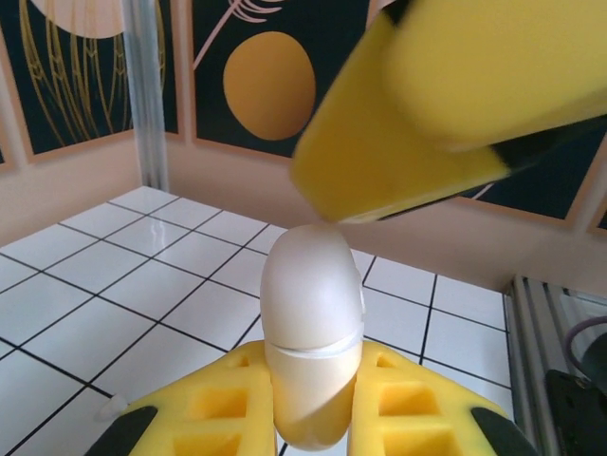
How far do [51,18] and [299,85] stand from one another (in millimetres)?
379

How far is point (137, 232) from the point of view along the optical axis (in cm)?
62.0

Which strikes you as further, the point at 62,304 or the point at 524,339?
the point at 524,339

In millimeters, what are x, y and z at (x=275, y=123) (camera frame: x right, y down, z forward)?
(-47, -192, 673)

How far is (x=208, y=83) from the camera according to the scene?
2.261ft

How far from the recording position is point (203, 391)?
68 millimetres

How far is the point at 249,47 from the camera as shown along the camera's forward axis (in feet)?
2.08

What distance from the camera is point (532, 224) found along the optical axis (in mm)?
580

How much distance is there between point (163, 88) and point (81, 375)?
552mm

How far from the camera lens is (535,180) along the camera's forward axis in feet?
1.81

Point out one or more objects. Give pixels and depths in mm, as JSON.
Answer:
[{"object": "white charging case", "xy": [313, 304], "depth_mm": 68}]

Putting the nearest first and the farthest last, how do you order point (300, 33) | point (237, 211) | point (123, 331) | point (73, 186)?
point (123, 331)
point (300, 33)
point (73, 186)
point (237, 211)

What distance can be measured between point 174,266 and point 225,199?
26.3cm

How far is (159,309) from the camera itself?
18.38 inches

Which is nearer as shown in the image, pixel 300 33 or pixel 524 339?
pixel 524 339

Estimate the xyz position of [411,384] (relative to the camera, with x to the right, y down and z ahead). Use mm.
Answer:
(21, 29, 70)

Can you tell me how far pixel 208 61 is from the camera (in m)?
0.67
